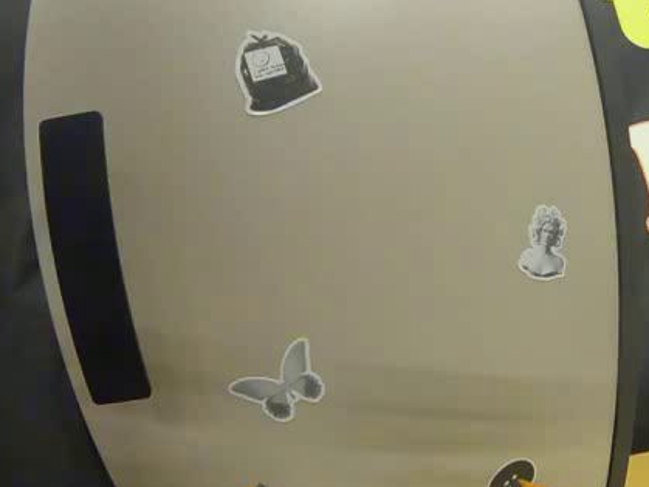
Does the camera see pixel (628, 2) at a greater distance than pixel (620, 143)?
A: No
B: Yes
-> B
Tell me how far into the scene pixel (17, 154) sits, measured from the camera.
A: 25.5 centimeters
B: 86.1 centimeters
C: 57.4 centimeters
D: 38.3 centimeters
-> B
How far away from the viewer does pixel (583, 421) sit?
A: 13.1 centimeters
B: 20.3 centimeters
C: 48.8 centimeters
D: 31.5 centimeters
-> D
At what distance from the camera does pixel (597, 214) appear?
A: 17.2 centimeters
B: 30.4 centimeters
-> B
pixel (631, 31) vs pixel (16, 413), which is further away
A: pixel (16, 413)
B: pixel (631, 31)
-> B
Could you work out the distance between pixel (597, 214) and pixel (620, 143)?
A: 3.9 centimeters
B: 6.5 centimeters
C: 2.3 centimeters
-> B
